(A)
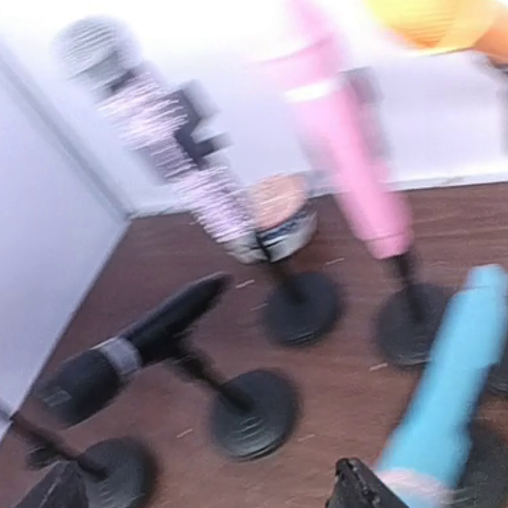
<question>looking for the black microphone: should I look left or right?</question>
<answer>left</answer>
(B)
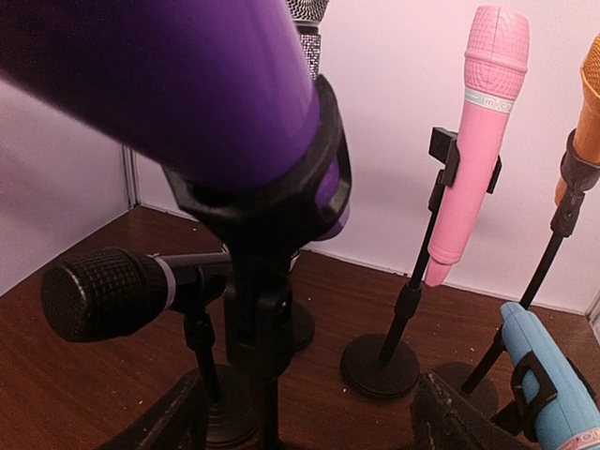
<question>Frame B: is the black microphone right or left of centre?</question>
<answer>left</answer>
